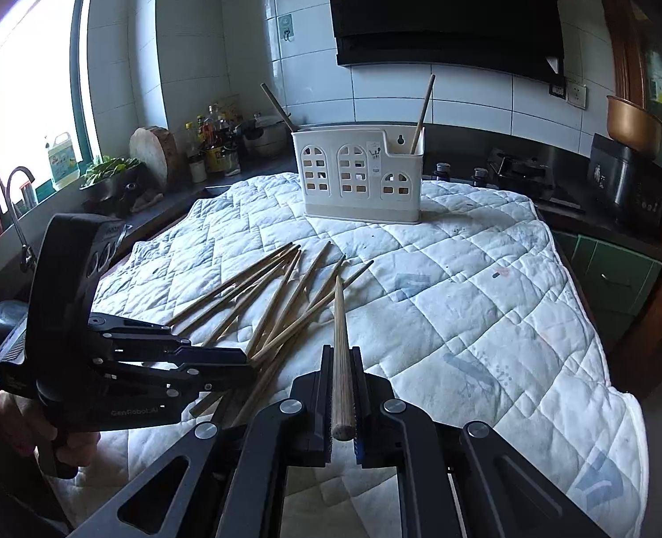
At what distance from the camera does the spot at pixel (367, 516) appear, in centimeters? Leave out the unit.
10.7
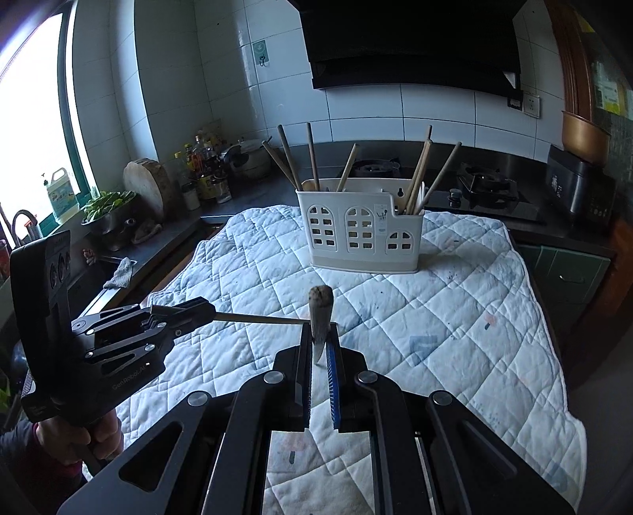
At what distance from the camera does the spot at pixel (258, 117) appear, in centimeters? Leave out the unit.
102.9
